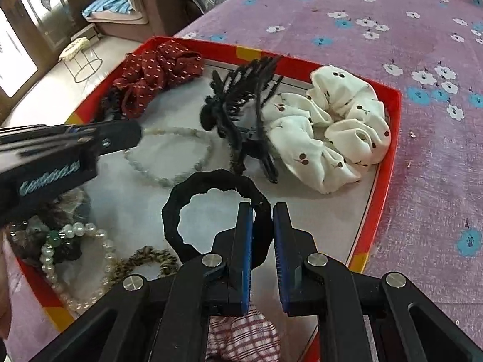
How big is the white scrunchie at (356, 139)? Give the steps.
Real span ≈ 6.9 cm
Edge pixels: (306, 91), (361, 178)
Apparent span = √((361 - 306)² + (178 - 91)²) = 103 px
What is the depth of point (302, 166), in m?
0.14
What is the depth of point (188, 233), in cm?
15.2
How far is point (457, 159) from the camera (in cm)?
15.8
